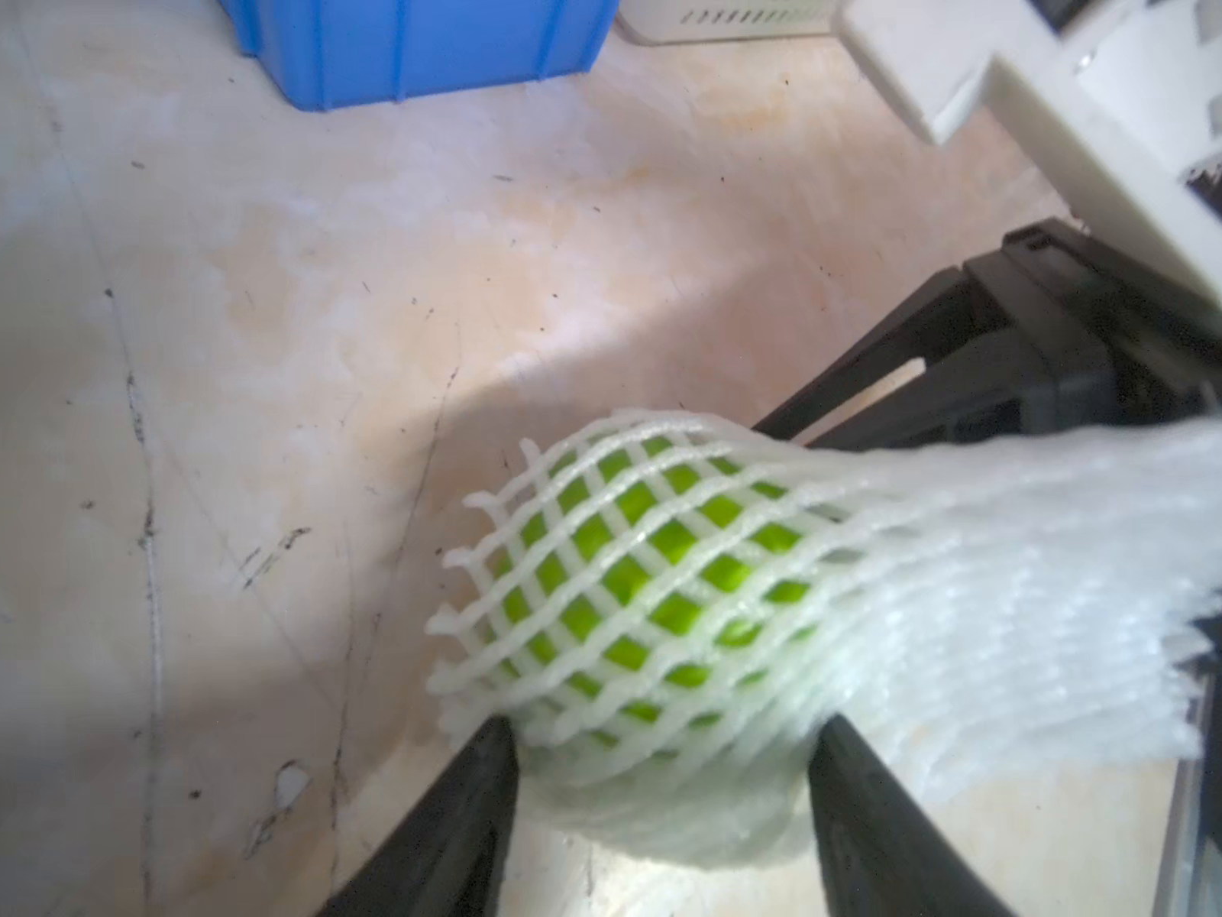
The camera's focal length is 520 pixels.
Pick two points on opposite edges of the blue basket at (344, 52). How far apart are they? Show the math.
Physical span ≈ 11.2 cm
Edge pixels: (251, 55), (596, 55)
Apparent span = 596 − 251 = 345 px
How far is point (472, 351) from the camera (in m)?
0.150
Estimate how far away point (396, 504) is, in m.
0.128
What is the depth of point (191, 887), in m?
0.094
